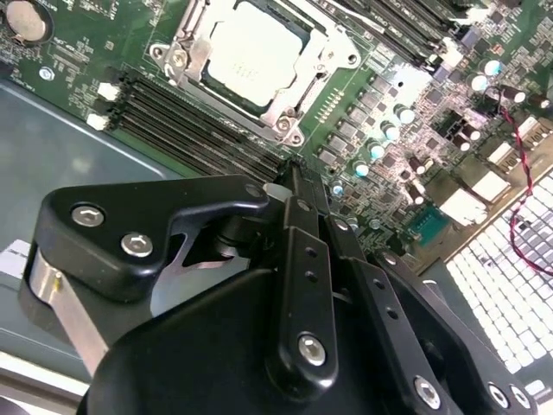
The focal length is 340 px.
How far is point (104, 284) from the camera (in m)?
0.07
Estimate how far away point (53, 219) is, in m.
0.07
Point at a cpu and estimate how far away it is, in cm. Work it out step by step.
Position in the image: (251, 52)
Endpoints: (214, 30), (292, 80)
Size in the image = √((292 − 214)² + (80 − 30)²) = 93 px
True size ≈ 4.9 cm
Distance from the camera = focal length × true size / size in the image = 340 × 4.9 / 93 = 17.9 cm
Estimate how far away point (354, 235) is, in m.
0.13
